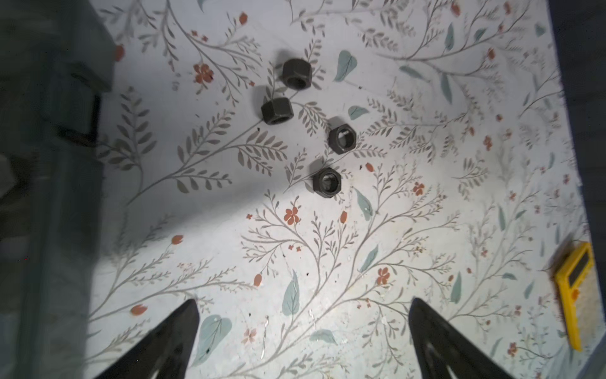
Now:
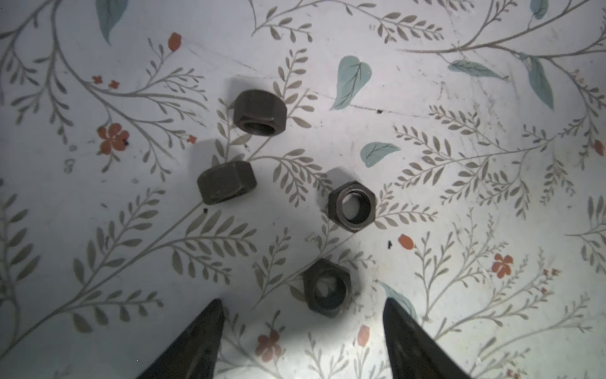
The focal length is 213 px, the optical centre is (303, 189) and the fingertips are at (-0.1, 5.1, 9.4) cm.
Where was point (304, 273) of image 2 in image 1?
[313, 176]
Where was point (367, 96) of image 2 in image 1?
[354, 77]
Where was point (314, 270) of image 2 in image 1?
[322, 172]
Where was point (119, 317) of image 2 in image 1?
[205, 186]
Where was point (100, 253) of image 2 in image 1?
[194, 145]
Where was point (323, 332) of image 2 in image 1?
[322, 212]
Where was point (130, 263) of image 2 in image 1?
[212, 154]
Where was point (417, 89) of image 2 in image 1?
[381, 78]
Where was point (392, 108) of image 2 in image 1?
[367, 87]
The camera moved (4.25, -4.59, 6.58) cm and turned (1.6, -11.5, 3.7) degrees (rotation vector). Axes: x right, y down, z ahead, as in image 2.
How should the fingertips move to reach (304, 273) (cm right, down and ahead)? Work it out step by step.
Same point in image 1: (313, 176)
Lens distortion: small
Corrected for the turn = (313, 176) rotated by (-1.6, 11.5, -3.7) degrees = (356, 180)
Shift in y = 180 − 273 = -93 px
Pixels from centre = 180 − 189 = -9 px
Depth = (focal length × move down − pixels from centre × move ahead) ÷ shift = (213 × (-4.59) − (-9) × 6.58) ÷ (-93) = (-977.67 − (-59.22)) ÷ (-93) = -918.45 ÷ (-93) = 9.9 cm
Right of the camera ≈ 0.1 cm
Down from the camera ≈ 3.6 cm
From the fingertips = (right, down, depth) − fingertips = (0.1, 3.6, 9.9) − (-0.1, 5.1, 9.4) = (0.2, -1.5, 0.5) cm
Would the fingertips close on that exact spot? maybe
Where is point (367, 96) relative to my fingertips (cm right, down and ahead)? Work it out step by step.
Same point in image 1: (354, 77)
Lens distortion: small
Corrected for the turn = (354, 77) rotated by (-1.6, 11.5, -3.7) degrees = (393, 73)
Shift in x = 393 − 367 = 26 px
Pixels from centre = 393 − 303 = 90 px
Depth = (focal length × move right − pixels from centre × move ahead) ÷ shift = (213 × 4.25 − 90 × 6.58) ÷ 26 = (905.25 − 592.2) ÷ 26 = 313.05 ÷ 26 = 12.0 cm
Right of the camera ≈ 3.7 cm
Down from the camera ≈ -4.9 cm
From the fingertips = (right, down, depth) − fingertips = (3.7, -4.9, 12.0) − (-0.1, 5.1, 9.4) = (3.8, -10.0, 2.6) cm
Would the fingertips close on that exact spot? no
